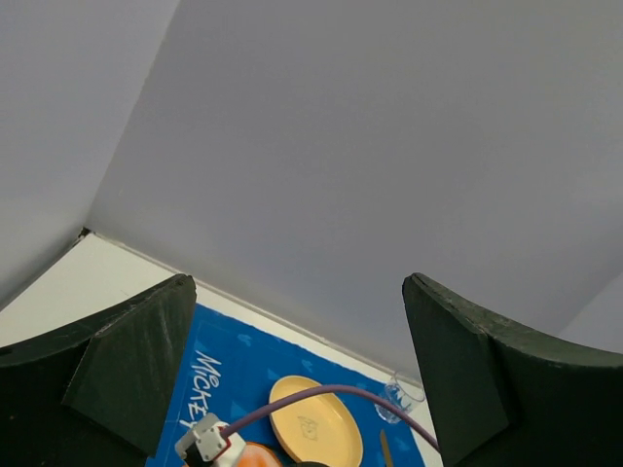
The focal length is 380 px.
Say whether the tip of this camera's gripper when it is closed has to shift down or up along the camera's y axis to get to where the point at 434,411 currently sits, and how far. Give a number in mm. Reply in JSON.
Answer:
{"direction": "down", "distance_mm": 37}

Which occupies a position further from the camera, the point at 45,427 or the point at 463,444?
the point at 463,444

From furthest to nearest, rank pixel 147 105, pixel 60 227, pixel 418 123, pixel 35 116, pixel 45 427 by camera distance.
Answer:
pixel 418 123
pixel 147 105
pixel 60 227
pixel 35 116
pixel 45 427

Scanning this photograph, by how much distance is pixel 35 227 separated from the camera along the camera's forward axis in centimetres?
57.8

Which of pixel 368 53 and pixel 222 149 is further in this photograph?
pixel 222 149

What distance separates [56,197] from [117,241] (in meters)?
0.241

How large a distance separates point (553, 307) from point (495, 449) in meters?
1.126

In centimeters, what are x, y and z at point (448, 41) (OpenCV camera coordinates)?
(25.8, -38.0, 72.4)

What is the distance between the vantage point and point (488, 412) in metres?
0.081

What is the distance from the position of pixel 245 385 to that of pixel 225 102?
53.6 centimetres

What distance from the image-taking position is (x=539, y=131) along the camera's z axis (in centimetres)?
81.3

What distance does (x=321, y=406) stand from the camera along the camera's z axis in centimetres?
74.7

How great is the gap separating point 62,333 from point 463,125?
2.756ft

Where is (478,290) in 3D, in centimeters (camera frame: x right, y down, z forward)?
(42.2, 13.2, 97.4)

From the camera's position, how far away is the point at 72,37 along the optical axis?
41.9cm

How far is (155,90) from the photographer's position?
72.0cm

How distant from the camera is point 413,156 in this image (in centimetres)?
81.4

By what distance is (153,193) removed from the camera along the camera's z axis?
0.801 m

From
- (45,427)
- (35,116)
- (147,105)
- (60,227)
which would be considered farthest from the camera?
(147,105)

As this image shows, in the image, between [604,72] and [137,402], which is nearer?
[137,402]

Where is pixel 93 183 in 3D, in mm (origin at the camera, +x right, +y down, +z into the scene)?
(-428, -108, 734)

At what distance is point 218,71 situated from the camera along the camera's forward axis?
28.19 inches

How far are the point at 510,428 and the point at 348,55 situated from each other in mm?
757

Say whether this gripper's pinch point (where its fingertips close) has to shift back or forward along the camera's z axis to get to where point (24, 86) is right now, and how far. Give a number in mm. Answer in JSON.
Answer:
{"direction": "forward", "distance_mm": 232}

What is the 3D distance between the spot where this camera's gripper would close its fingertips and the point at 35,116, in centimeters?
44.5

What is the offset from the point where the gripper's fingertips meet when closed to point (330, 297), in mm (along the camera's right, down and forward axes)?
(46, 128, 795)
